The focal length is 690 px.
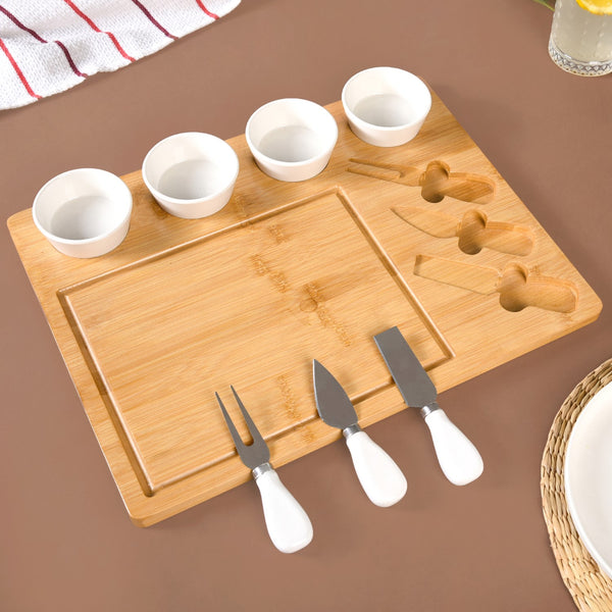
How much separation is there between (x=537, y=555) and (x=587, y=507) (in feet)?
0.23

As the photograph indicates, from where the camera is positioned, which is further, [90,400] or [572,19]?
[572,19]

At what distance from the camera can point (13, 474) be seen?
0.67 m

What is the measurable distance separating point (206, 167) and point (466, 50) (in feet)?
1.47

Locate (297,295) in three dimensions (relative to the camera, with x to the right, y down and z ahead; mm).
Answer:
(-9, -11, 733)

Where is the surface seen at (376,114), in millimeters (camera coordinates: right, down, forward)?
(86, -233, 840)

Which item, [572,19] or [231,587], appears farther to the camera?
[572,19]

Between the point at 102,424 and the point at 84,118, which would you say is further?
the point at 84,118

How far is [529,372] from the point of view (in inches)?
28.1

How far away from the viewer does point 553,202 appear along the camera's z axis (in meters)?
0.83

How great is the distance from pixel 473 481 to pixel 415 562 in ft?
0.31

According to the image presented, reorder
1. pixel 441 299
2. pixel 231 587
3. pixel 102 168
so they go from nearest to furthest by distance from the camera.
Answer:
pixel 231 587, pixel 441 299, pixel 102 168

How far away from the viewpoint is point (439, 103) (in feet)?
2.85

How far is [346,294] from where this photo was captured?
2.40 ft

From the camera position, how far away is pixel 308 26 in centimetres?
103

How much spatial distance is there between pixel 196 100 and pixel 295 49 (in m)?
0.17

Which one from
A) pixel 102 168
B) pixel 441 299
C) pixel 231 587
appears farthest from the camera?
pixel 102 168

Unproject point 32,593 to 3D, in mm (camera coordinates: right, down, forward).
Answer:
(-242, 254, 611)

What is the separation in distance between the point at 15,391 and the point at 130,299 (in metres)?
0.15

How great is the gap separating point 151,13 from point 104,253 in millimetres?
459

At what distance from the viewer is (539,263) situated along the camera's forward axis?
747 millimetres

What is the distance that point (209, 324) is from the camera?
71cm

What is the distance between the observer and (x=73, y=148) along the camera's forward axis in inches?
35.6
